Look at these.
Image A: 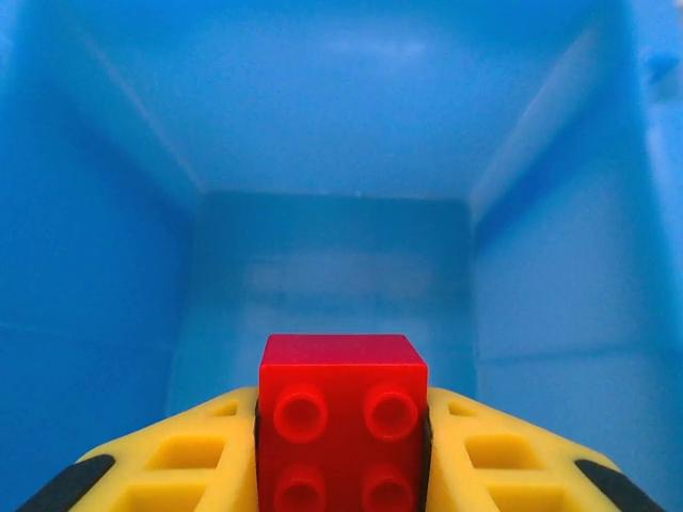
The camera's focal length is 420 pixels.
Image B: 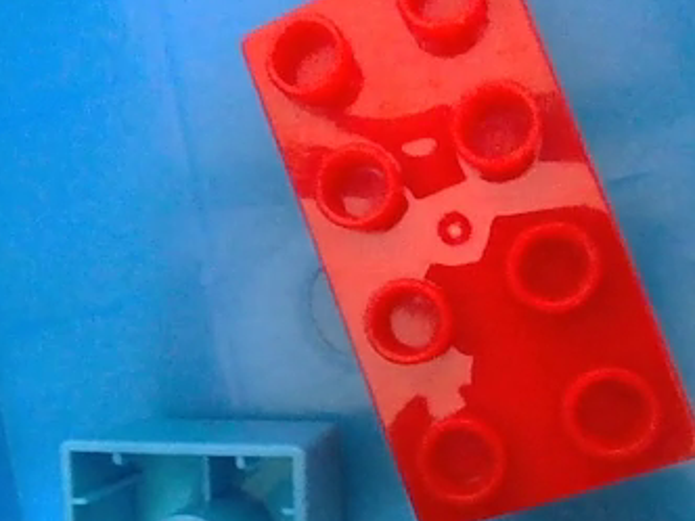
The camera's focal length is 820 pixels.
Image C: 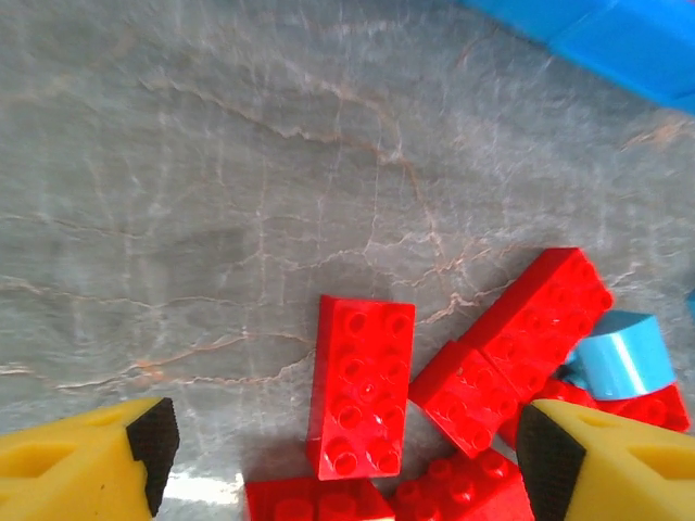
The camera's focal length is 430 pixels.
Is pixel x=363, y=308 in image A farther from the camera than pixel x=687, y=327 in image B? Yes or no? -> yes
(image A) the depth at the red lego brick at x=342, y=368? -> about 75 millimeters
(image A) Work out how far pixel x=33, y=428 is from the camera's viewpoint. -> about 101 millimeters
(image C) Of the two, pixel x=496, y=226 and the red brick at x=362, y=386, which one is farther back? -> pixel x=496, y=226
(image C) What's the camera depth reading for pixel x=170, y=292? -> about 150 millimeters
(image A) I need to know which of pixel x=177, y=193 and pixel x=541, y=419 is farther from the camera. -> pixel x=177, y=193
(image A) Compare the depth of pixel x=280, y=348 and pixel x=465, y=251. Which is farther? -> pixel x=465, y=251
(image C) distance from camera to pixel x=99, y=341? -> about 143 millimeters
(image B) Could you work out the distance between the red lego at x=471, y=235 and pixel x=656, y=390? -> about 25 millimeters
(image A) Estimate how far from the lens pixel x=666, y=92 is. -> about 83 millimeters
